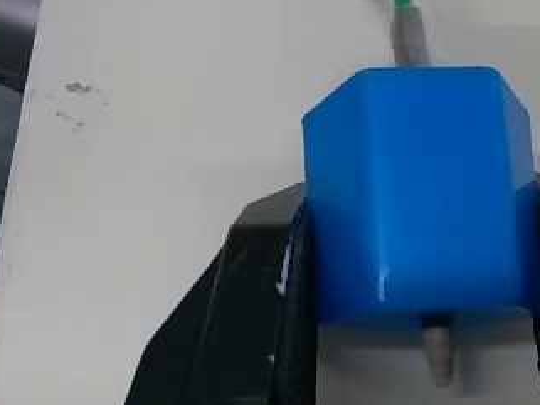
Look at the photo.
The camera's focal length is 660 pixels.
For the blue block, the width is 3.0 cm.
